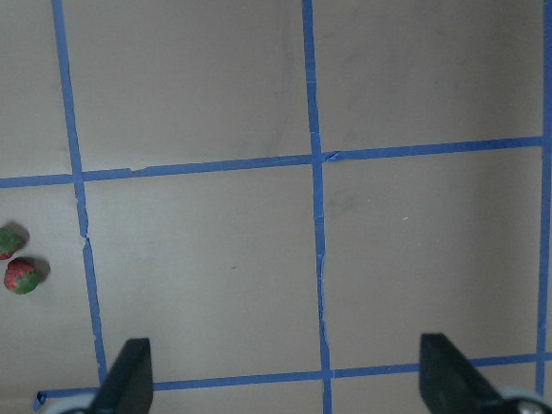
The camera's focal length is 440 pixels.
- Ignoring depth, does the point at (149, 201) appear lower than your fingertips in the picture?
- No.
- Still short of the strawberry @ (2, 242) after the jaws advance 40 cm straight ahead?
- no
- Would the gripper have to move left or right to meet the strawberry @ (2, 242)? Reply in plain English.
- Horizontally, the strawberry @ (2, 242) is offset from the gripper to the left.
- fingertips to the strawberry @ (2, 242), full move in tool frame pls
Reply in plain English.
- The TCP reaches the strawberry @ (2, 242) after a tool-frame translation of 26.0 cm to the left, 2.6 cm down and 27.2 cm forward.
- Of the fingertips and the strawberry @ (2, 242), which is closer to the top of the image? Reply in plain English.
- The strawberry @ (2, 242) is nearer the top of the image than the fingertips.
